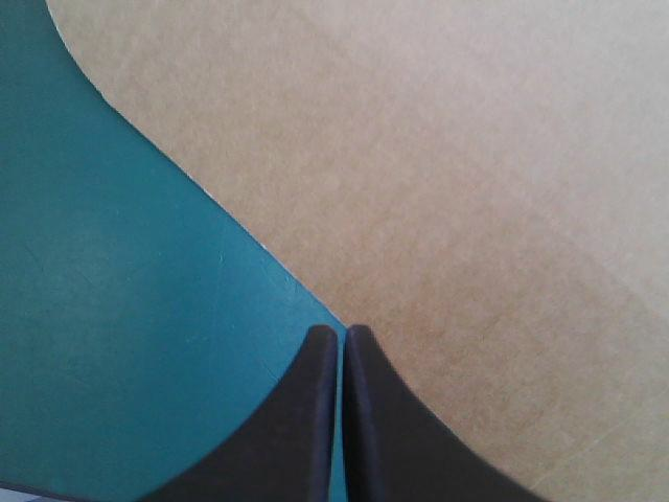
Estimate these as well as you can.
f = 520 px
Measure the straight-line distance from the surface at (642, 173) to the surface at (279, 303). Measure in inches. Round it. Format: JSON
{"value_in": 7}
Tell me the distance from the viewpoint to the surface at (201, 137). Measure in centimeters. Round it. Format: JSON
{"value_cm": 26}
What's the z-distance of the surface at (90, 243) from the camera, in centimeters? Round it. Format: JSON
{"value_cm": 27}
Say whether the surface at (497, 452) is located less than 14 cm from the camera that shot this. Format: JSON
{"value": false}
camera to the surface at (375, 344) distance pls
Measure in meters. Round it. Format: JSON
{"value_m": 0.11}
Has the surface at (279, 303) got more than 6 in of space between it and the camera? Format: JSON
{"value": true}
